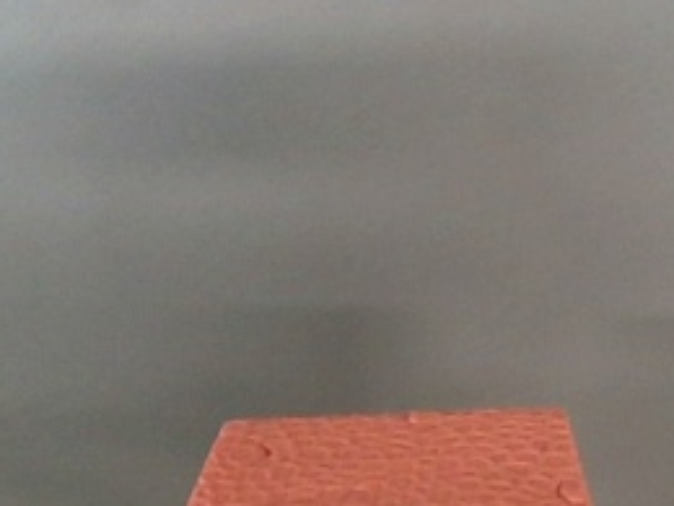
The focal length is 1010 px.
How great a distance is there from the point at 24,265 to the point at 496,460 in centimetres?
21.4

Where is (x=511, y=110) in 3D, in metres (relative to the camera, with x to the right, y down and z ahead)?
(0.046, -0.037, 0.261)

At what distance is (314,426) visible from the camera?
160mm

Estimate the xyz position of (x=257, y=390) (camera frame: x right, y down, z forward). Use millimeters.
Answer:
(-23, 42, 307)

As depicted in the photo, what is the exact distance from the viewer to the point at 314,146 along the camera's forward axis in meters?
0.281

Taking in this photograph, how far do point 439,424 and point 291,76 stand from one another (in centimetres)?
14.5

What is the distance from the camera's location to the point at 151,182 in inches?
11.83

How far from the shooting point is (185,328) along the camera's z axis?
0.309 meters

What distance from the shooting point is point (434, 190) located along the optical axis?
0.273 m

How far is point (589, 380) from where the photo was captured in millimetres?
272

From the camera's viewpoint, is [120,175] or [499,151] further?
[120,175]

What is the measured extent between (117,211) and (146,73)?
0.138 ft

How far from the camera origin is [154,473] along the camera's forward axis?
12.86 inches

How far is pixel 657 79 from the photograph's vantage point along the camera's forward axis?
24.7 centimetres

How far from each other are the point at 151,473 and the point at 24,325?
2.40 inches

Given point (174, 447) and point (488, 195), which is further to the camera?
point (174, 447)

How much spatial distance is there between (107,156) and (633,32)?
15.3 cm

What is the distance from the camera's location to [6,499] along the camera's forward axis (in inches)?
13.69

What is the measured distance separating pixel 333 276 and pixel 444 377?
0.043 metres

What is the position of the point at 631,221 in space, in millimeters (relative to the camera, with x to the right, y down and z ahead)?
(77, -8, 258)
